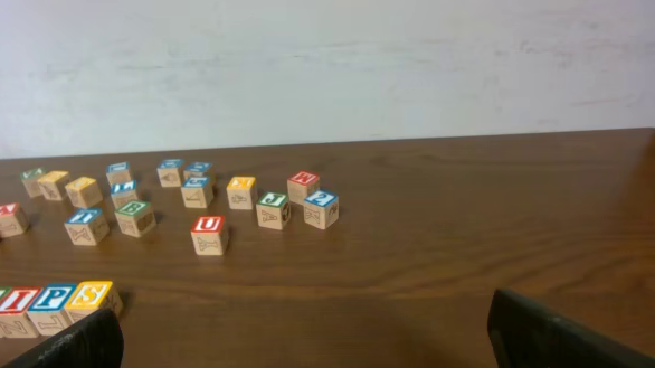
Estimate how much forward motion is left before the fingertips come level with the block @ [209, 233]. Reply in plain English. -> The approach-axis offset between the TCP and the block @ [209, 233] is 250 mm.
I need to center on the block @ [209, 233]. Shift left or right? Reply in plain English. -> With the gripper as reference, the block @ [209, 233] sits to the left.
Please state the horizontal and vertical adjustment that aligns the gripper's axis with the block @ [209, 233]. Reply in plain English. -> In the end effector's frame, pointing the fingers straight at the block @ [209, 233] calls for a shift of 88 mm left and 114 mm down.
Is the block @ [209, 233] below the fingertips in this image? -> No.
